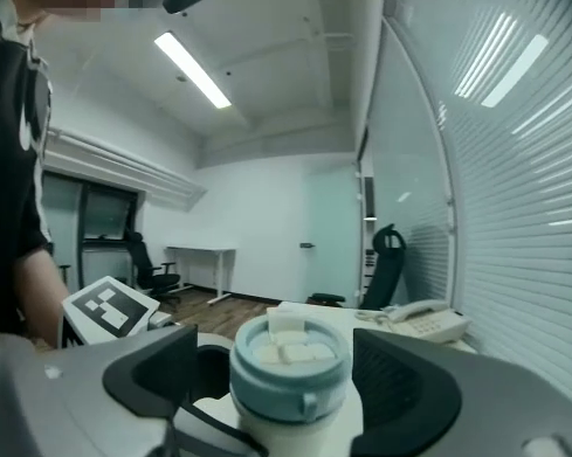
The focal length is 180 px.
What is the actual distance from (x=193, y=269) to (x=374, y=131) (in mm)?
3471

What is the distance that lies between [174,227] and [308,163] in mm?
2636

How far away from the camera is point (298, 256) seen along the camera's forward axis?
102.37 inches

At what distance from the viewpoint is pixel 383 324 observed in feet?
1.623

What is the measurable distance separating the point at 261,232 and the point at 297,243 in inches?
24.37

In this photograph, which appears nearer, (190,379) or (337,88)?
(190,379)

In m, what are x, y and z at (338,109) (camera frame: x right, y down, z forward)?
(0.909, -2.031, 2.687)

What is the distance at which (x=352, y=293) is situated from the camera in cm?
235.0

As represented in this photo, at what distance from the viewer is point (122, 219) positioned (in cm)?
228.6

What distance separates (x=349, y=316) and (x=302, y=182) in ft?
7.720

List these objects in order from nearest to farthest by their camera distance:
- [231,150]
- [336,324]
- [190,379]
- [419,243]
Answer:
[190,379] → [336,324] → [419,243] → [231,150]

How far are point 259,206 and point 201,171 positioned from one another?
1.561 metres

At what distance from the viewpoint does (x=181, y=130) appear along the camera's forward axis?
286.8cm

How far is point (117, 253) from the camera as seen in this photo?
212.8 cm

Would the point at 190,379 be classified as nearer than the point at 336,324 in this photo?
Yes

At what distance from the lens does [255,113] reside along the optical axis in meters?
2.933

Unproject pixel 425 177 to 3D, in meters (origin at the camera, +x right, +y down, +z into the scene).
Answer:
(0.629, -0.240, 0.684)

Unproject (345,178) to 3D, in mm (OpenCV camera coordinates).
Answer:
(880, -745, 2528)

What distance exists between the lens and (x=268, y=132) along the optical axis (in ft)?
9.779

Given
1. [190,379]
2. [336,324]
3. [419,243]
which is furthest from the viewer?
[419,243]

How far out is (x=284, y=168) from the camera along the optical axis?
280.4 cm

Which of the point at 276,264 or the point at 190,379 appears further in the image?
the point at 276,264

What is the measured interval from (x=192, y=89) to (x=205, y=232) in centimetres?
244.2
